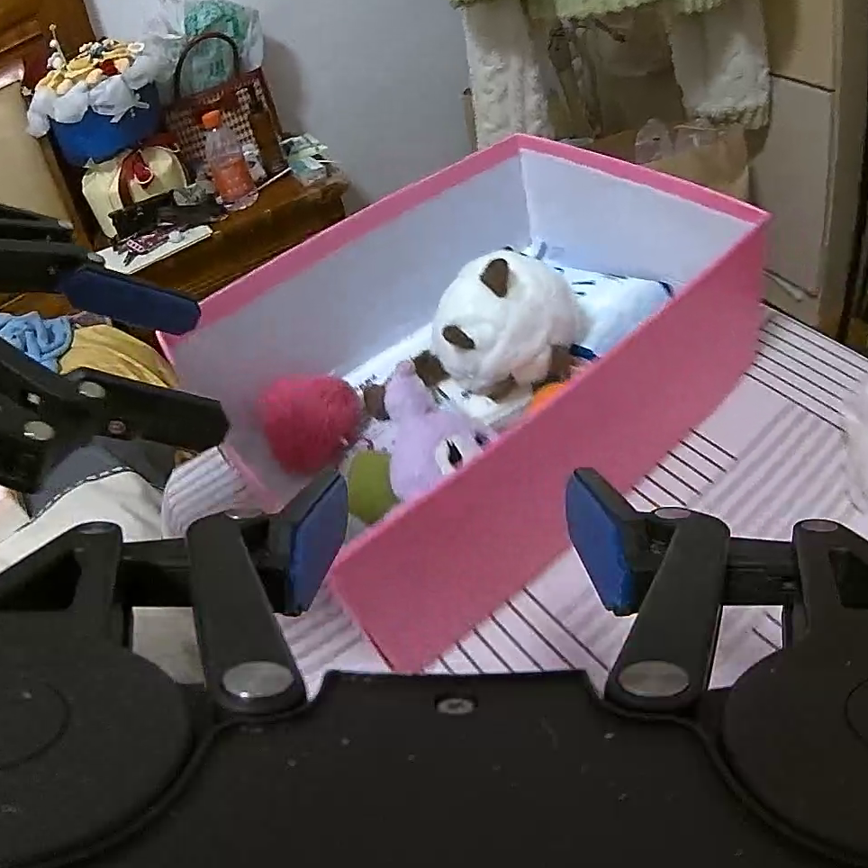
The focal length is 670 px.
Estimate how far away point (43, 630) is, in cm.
5.7
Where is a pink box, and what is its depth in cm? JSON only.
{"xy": [671, 324], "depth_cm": 29.1}
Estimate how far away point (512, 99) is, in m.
0.941
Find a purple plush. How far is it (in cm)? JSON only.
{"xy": [431, 441], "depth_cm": 31.1}
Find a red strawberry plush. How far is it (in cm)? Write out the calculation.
Pixel: (310, 421)
Edge pixels: (265, 443), (361, 396)
Apparent size = √((361 − 265)² + (443 − 396)²) = 107 px
Real size ≈ 6.4 cm
Depth = focal length × real size / apparent size = 670 × 6.4 / 107 = 40.1 cm
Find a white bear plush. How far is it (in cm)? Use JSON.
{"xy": [510, 314], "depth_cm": 35.0}
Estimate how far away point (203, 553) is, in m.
0.085
